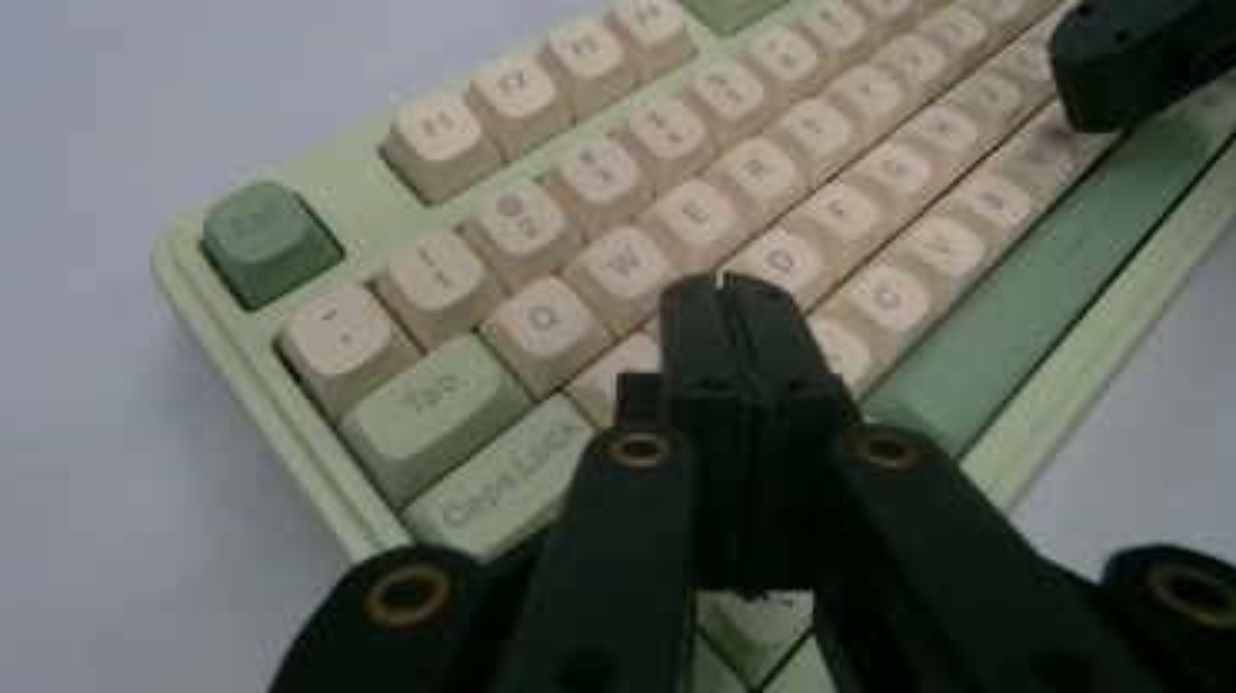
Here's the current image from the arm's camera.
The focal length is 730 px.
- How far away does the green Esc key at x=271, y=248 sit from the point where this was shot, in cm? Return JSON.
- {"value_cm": 12.6}
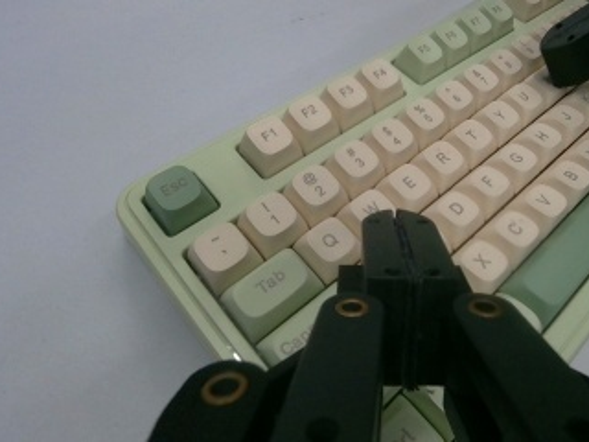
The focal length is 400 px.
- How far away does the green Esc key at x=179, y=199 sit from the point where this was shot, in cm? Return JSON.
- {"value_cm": 12.8}
